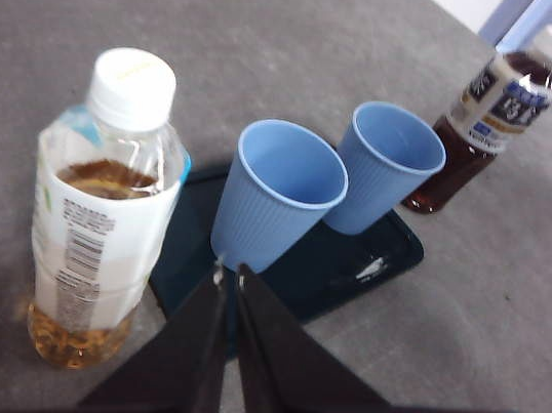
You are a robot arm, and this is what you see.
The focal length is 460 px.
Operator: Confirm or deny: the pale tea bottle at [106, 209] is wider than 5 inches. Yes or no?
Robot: no
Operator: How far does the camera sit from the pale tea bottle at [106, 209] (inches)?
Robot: 7.2 inches from the camera.
